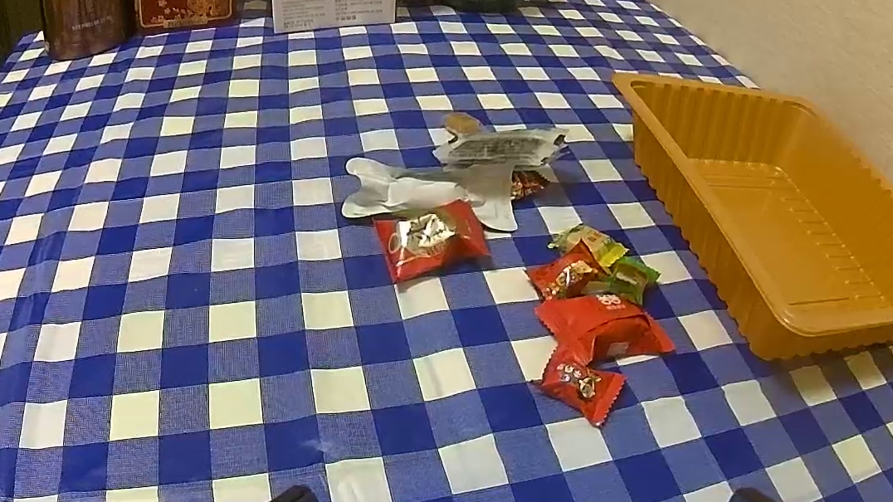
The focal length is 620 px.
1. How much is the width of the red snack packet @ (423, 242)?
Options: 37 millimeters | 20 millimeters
37 millimeters
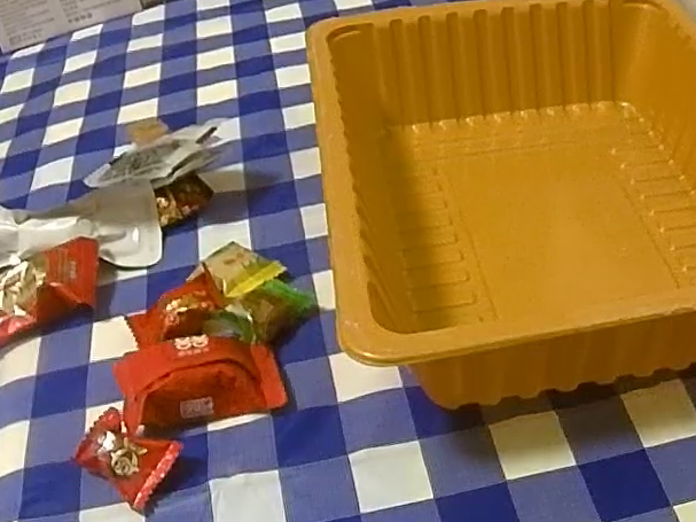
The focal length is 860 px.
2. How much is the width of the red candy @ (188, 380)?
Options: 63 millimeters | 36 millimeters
36 millimeters
